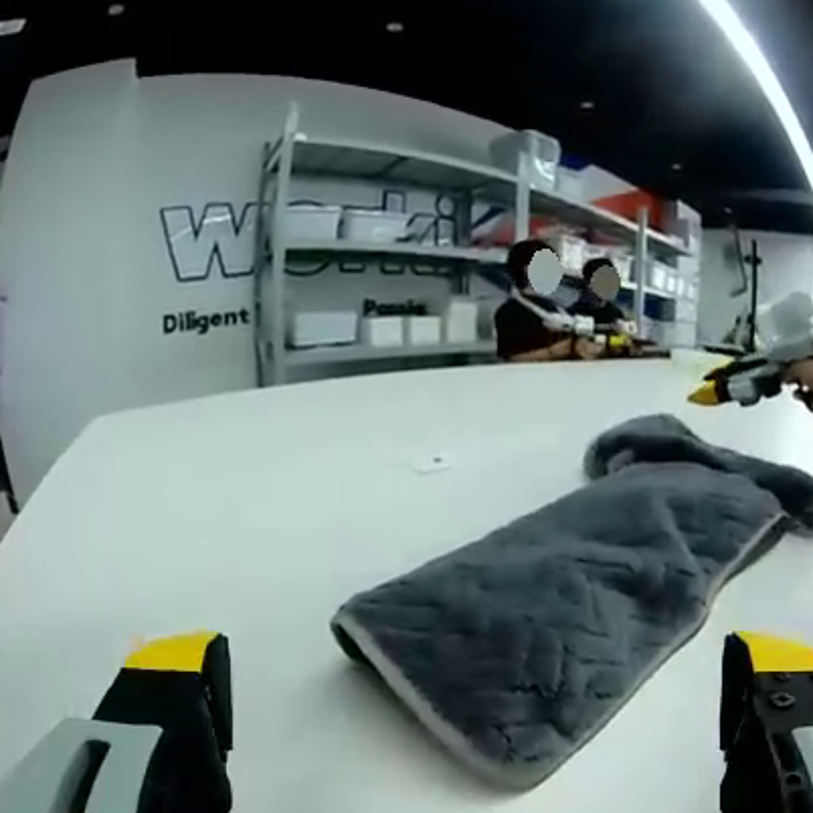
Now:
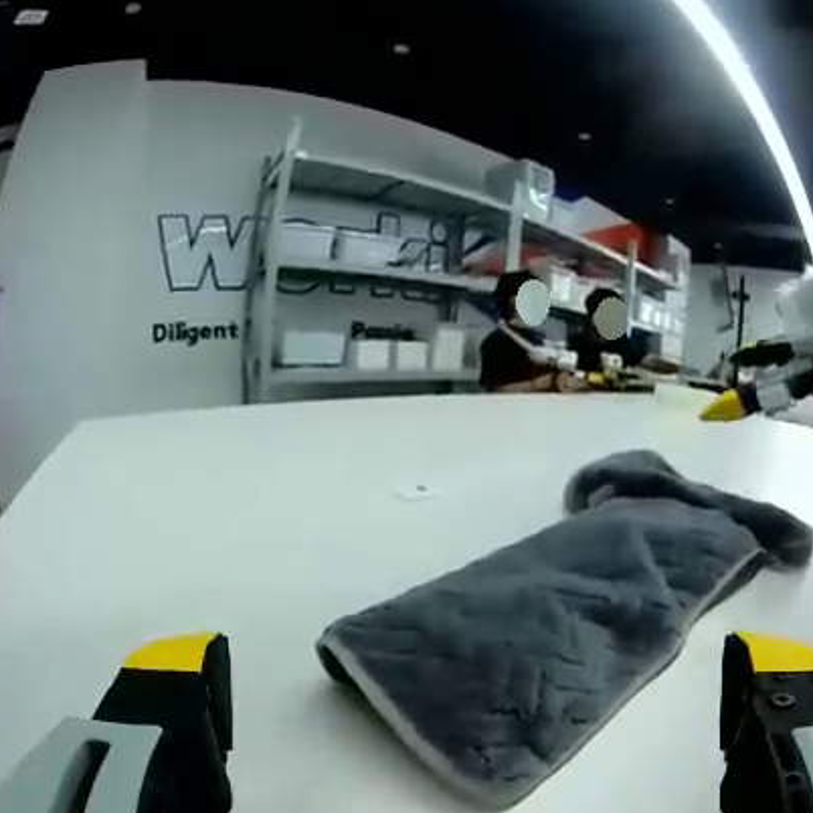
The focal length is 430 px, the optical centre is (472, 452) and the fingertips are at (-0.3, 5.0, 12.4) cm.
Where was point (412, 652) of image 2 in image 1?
[428, 629]
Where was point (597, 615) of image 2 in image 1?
[621, 584]
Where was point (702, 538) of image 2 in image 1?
[724, 503]
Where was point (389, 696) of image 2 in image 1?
[405, 675]
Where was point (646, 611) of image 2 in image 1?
[670, 579]
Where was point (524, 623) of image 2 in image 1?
[545, 596]
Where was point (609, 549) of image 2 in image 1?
[630, 515]
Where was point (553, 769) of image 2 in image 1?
[576, 747]
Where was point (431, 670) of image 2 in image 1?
[449, 647]
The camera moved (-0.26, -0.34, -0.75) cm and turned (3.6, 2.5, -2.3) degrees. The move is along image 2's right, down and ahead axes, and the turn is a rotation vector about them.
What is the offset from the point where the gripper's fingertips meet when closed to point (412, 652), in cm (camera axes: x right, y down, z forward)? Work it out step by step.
Match in image 1: (428, 629)
Lens distortion: too large to triangulate
Depth ≈ 16.1 cm
Right of the camera ≈ -2.5 cm
Down from the camera ≈ 8.2 cm
From the fingertips = (right, down, depth) - fingertips = (-2.5, 8.2, 16.1) - (-0.3, 5.0, 12.4) = (-2.2, 3.2, 3.7) cm
Between the fingers? no
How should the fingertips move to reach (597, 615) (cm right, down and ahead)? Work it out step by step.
Match in image 1: (621, 584)
Lens distortion: too large to triangulate
Depth ≈ 20.4 cm
Right of the camera ≈ 6.5 cm
Down from the camera ≈ 8.4 cm
From the fingertips = (right, down, depth) - fingertips = (6.5, 8.4, 20.4) - (-0.3, 5.0, 12.4) = (6.8, 3.4, 8.0) cm
Between the fingers? no
